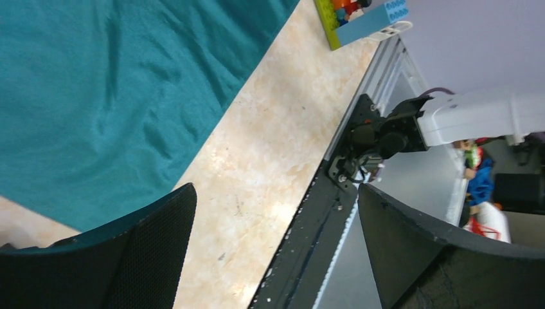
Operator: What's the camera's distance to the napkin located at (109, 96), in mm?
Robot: 290 millimetres
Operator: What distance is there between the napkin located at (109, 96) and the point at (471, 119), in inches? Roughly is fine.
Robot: 17 inches
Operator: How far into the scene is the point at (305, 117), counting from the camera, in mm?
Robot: 467 millimetres
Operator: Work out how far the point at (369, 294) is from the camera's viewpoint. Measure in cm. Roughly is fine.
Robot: 55 centimetres
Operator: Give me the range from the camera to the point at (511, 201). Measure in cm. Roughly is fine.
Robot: 342 centimetres
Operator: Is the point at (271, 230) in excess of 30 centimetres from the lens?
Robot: yep
